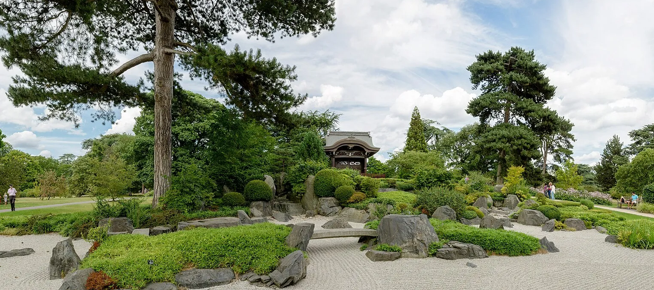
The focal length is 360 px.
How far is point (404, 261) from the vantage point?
6934 mm

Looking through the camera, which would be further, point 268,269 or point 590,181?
point 590,181

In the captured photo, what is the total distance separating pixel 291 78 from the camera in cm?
1055

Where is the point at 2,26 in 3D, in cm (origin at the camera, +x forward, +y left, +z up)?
(1069, 870, 317)

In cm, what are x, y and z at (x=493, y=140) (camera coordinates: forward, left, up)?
(2354, -1125, 29)

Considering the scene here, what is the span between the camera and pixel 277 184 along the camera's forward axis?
15665mm

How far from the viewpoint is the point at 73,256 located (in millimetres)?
6408

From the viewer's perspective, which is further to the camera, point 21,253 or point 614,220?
point 614,220

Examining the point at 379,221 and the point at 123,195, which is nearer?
the point at 379,221

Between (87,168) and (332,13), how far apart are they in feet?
75.0

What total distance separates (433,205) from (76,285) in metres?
9.90

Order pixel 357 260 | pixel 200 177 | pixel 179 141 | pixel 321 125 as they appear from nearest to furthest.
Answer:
pixel 357 260, pixel 200 177, pixel 179 141, pixel 321 125

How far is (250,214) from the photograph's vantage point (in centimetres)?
1294

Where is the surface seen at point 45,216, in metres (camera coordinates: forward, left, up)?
(11.51, 8.34, -2.15)

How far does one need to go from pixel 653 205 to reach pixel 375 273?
56.5ft

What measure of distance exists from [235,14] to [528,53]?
21.7 meters

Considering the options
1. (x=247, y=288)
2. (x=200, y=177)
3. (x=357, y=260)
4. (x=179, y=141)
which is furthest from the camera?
(x=179, y=141)

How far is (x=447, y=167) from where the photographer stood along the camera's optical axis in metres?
28.5

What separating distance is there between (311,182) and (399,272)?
914 cm

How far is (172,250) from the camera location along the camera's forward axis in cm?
622

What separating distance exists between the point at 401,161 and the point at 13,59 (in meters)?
20.3

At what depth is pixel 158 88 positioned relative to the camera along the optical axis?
1164 centimetres

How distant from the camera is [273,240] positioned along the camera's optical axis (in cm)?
677
